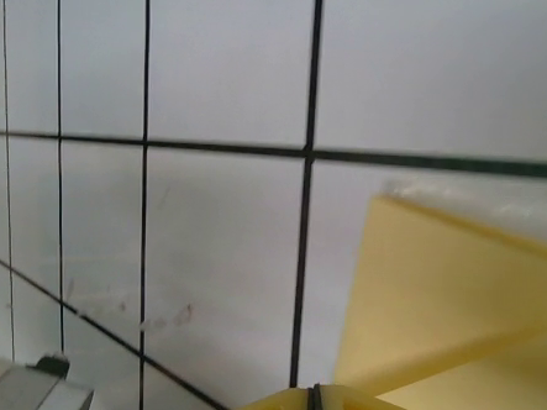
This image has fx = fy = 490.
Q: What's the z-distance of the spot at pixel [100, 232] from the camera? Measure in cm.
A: about 25.9 cm
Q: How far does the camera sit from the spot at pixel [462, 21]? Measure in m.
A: about 0.113 m
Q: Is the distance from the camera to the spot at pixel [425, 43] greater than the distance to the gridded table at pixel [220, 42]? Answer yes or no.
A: no
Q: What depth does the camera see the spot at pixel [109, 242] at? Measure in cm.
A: about 25.3 cm
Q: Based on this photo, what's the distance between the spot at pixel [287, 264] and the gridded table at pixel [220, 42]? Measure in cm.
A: about 8.4 cm
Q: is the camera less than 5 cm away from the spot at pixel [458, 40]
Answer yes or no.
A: no
